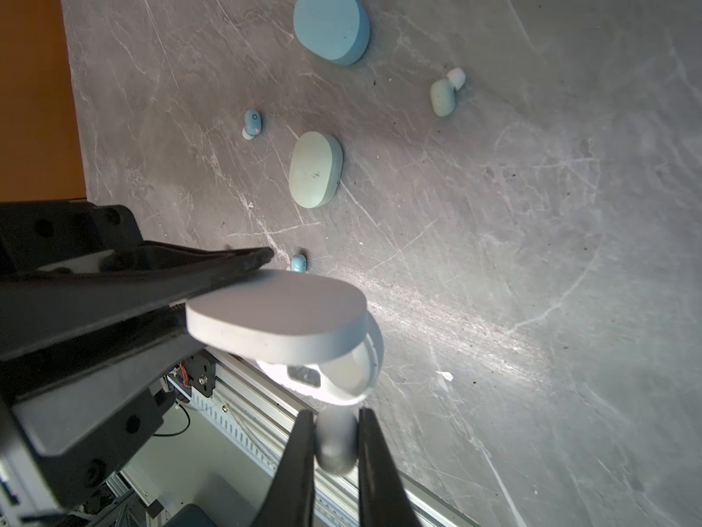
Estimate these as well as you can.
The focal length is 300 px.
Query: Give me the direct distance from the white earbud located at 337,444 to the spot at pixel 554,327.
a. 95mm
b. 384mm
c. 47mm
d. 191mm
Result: d
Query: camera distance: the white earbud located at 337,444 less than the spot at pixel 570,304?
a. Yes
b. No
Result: a
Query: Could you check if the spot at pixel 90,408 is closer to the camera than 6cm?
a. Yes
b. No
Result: b
